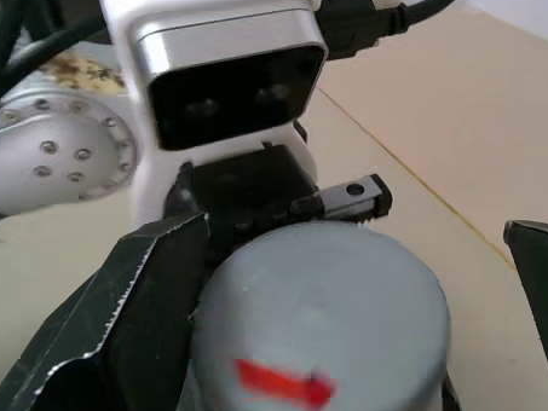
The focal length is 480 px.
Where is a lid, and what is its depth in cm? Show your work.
Pixel: (319, 313)
Opposite edges: (194, 322), (449, 350)
Size in pixels = √((449 - 194)² + (350 - 322)²) = 257 px
Physical size ≈ 4.6 cm
Distance from the camera = focal length × physical size / size in pixels = 480 × 4.6 / 257 = 8.6 cm
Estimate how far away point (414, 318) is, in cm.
8.6
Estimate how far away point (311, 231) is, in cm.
10.4
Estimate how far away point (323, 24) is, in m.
0.128
